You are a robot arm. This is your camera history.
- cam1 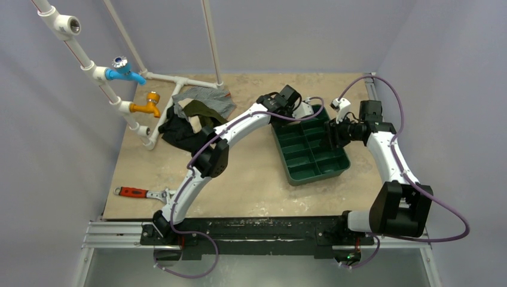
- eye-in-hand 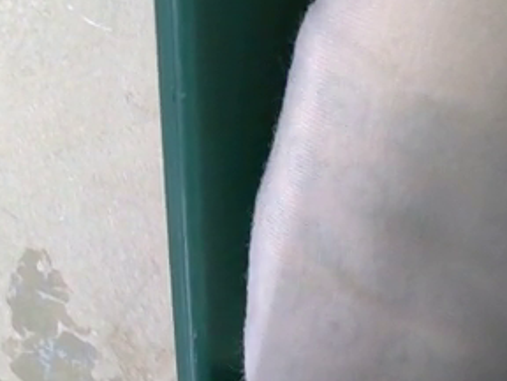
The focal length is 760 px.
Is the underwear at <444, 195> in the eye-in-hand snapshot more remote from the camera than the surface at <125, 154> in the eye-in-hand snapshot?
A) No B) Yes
A
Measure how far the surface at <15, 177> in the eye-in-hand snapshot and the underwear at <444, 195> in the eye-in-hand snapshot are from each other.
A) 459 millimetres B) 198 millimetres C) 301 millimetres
B
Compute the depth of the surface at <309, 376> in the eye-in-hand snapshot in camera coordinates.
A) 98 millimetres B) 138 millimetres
A
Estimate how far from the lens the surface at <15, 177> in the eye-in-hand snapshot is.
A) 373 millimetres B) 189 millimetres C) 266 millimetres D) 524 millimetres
C
